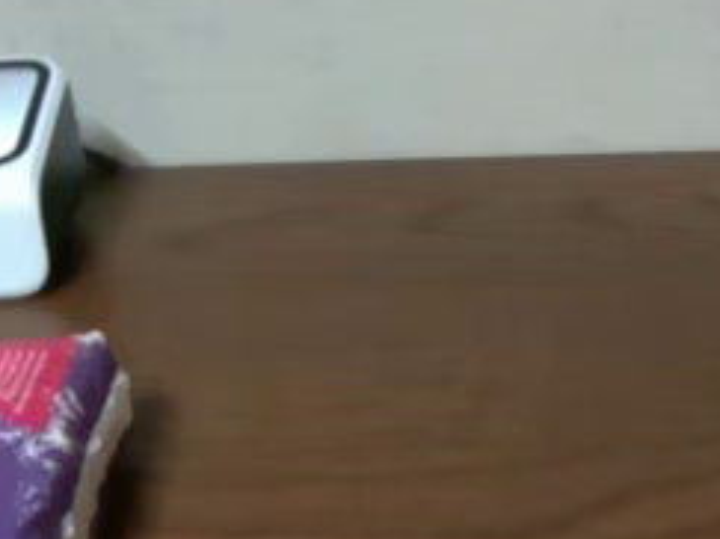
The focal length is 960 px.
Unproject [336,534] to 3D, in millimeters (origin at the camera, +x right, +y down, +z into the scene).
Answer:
(-7, 92, 332)

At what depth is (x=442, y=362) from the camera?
417mm

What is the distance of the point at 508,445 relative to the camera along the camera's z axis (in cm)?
36.6

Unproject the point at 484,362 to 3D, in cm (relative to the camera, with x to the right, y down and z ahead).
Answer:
(5.5, 4.1, 41.5)

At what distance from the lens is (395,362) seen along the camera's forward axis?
0.420 metres

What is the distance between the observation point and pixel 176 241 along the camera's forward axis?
0.534 m

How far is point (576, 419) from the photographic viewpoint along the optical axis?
377 mm

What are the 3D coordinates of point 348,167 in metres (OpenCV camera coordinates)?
(-0.006, -0.064, 0.613)

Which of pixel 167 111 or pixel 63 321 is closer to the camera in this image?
pixel 63 321

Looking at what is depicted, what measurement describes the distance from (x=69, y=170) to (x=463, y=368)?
0.255 meters

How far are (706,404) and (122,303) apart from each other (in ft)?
0.908

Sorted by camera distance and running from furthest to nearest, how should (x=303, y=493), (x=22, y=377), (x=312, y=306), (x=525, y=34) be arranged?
(x=525, y=34) > (x=312, y=306) > (x=303, y=493) > (x=22, y=377)

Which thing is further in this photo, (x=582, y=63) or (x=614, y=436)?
(x=582, y=63)

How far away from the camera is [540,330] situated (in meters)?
0.434

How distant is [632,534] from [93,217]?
367mm

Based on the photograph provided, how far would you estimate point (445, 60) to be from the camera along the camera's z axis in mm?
582

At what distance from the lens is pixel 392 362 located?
0.420 meters

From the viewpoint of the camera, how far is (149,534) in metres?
0.339

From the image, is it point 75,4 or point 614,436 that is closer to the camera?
point 614,436

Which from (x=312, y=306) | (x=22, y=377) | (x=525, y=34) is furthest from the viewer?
(x=525, y=34)

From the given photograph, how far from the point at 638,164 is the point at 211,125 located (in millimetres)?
267

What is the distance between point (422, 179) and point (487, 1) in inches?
4.38

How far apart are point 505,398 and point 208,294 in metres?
0.166
